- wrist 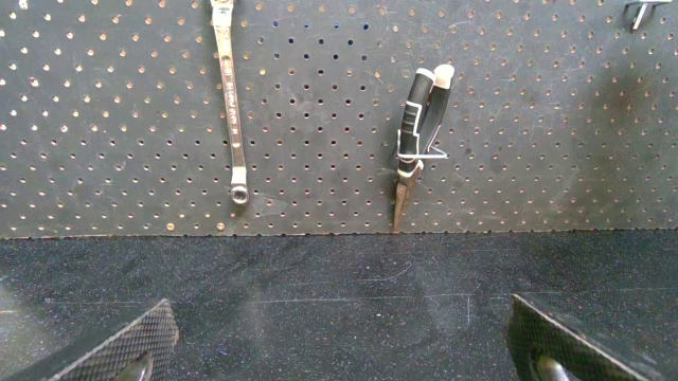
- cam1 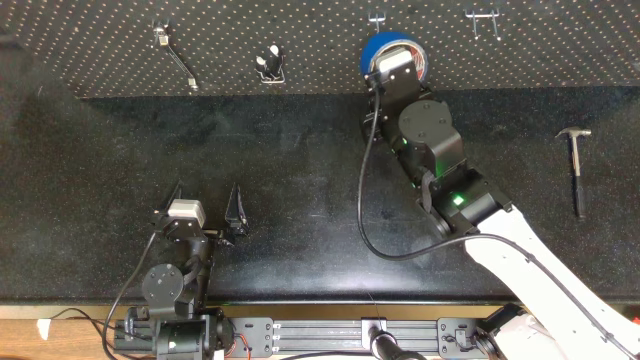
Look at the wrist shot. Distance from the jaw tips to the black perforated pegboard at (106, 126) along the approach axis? 226 millimeters
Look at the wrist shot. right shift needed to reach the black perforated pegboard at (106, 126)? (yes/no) no
